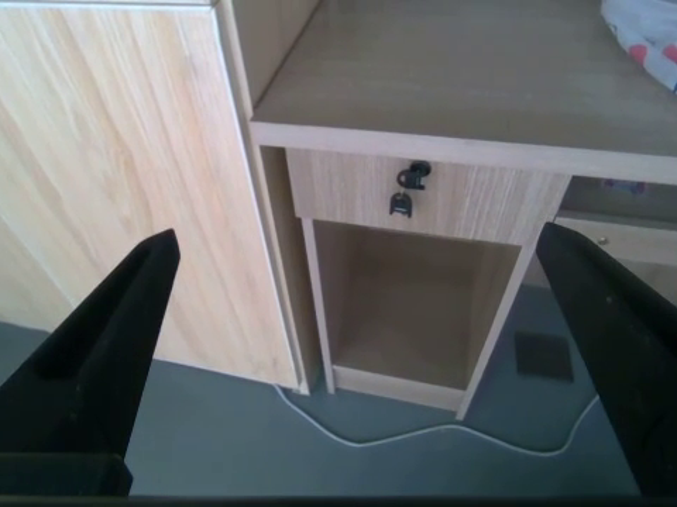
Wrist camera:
camera depth of the keyed drawer seen at 406,196: 48.1 cm
real distance the keyed drawer seen at 406,196 to the surface at 614,71: 24.2 cm
the surface at 92,416 to the surface at 0,265 straight line: 87.8 cm
nearer the camera, the surface at 109,226 or the surface at 175,45: The surface at 175,45
closer: the surface at 614,71 or the surface at 0,265: The surface at 614,71
